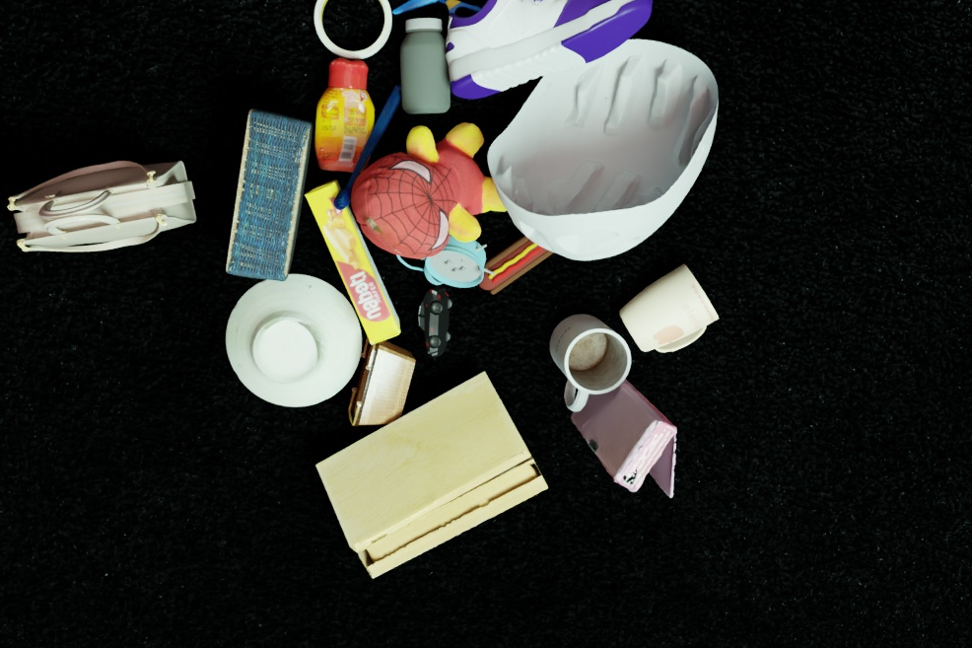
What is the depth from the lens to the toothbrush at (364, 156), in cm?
108.2
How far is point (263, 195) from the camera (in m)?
1.035
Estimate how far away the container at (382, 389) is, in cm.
117.0
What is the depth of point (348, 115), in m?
1.082
